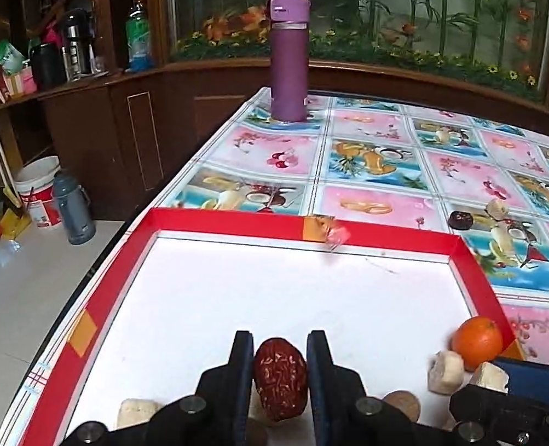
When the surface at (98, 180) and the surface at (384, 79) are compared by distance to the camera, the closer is the surface at (384, 79).
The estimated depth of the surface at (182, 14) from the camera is 4 ft.
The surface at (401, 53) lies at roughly 4 ft from the camera.
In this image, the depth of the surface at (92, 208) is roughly 5 ft.
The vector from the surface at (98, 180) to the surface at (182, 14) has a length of 3 ft.
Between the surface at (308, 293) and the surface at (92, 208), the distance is 5 ft.
